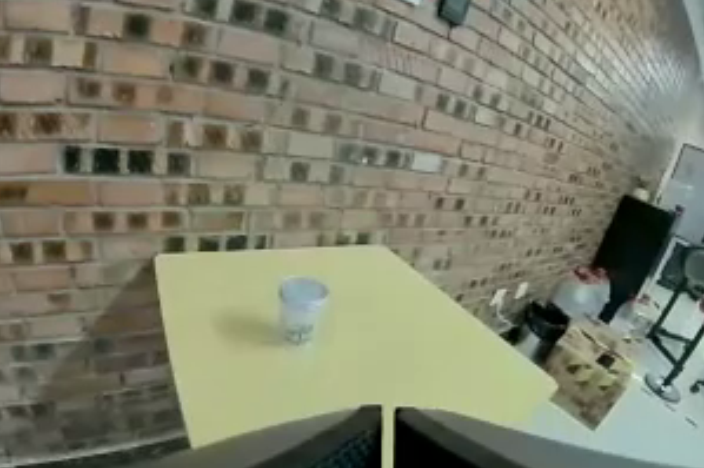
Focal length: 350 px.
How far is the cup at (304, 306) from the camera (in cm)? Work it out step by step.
Real span ≈ 10.0 cm
Edges: (304, 278), (304, 342)
Apparent span = 342 - 278 = 64 px
Distance = focal length × real span / apparent span = 350 × 10.0 / 64 = 54.7 cm
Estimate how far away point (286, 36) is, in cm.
62.8
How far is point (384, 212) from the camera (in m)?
1.003
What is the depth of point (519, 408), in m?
0.534
